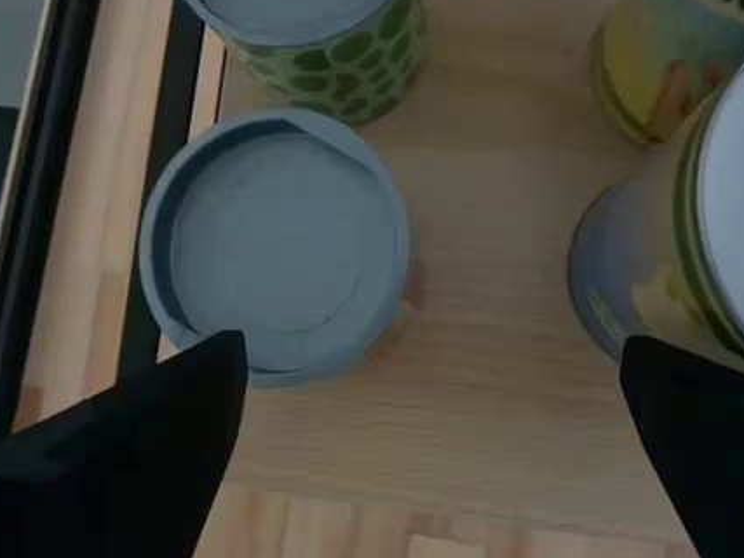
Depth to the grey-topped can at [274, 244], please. The grey-topped can at [274, 244] sits about 135 millimeters away.
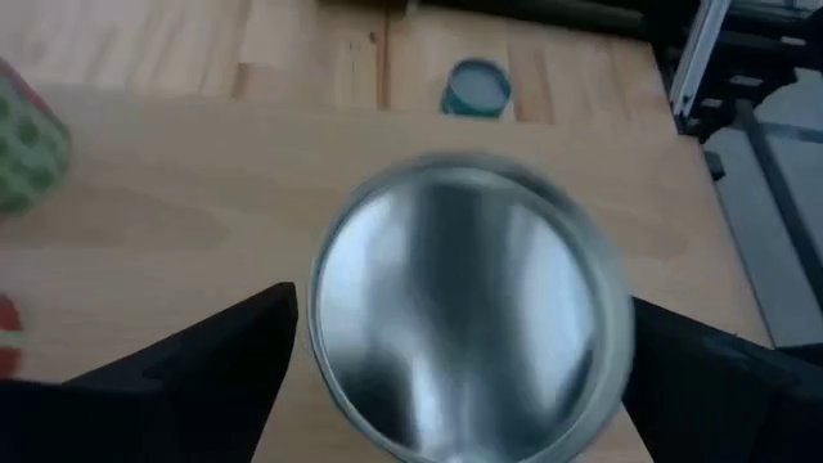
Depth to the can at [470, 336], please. The can at [470, 336] sits about 78 millimeters away.
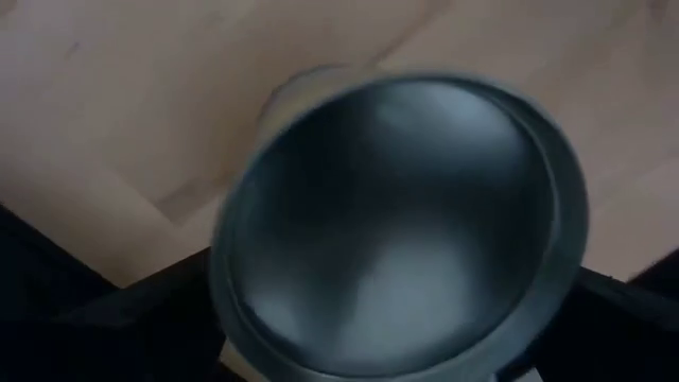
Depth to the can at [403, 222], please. The can at [403, 222] sits about 73 millimeters away.
